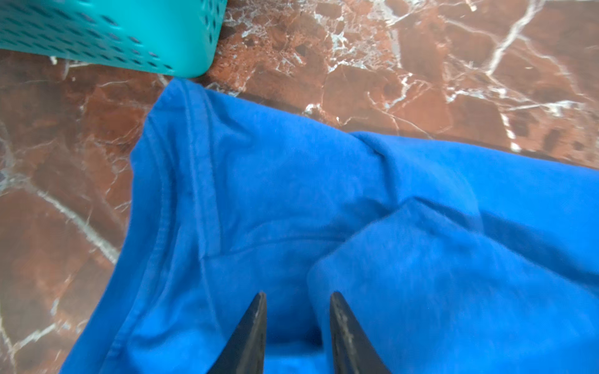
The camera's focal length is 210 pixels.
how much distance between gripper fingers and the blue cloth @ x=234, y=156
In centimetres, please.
8.6 centimetres in a straight line.

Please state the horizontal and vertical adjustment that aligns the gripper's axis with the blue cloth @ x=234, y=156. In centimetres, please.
To center the blue cloth @ x=234, y=156 on the tool axis, the gripper moves 3.8 centimetres left and 4.5 centimetres up.

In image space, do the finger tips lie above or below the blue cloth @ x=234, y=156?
In the camera image, the finger tips are below the blue cloth @ x=234, y=156.

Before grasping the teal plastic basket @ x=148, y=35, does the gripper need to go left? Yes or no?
yes

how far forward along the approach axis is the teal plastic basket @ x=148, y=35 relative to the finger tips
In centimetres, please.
I'd say 6.2 centimetres.

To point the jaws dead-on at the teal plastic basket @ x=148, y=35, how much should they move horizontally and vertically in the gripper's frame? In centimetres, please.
Move the gripper 7.2 centimetres left and 10.3 centimetres up.

